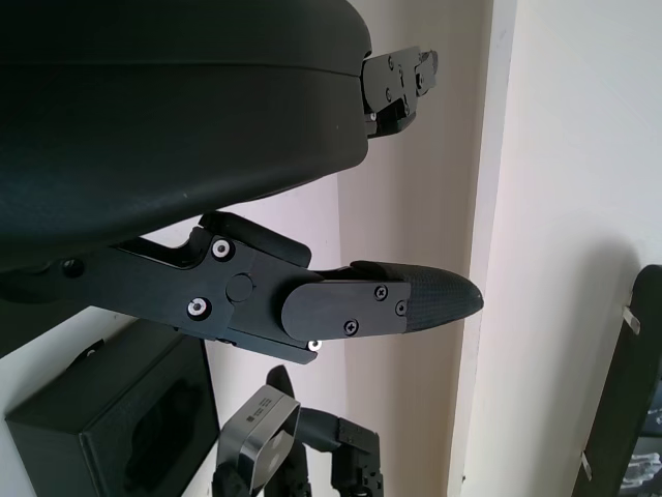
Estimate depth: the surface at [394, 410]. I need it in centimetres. 71.0
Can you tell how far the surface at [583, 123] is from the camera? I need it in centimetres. 47.4
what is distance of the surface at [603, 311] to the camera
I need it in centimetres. 55.8
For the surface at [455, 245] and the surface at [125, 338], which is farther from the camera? surface at [455, 245]
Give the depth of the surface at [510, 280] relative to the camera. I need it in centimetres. 55.8
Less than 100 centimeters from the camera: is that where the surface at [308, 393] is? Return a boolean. true
